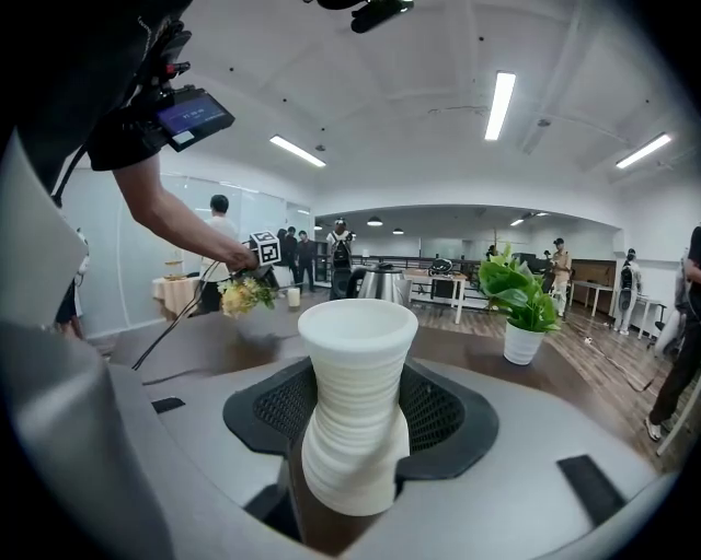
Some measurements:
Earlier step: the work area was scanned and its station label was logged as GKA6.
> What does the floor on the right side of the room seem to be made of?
Wood or wood-look planks
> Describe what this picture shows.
A wide-angle view from a gripper shows a white ribbed vase between its dark jaws on a table, with a kettle, a potted plant and several people in a bright room behind.
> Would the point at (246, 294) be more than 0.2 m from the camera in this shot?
Yes
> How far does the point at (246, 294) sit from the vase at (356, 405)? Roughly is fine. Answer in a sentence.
As the crow flies, the vase at (356, 405) to the point at (246, 294) is 0.4 m.
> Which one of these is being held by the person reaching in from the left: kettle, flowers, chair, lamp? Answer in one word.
Flowers
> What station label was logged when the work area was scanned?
The station label logged was GKA6.
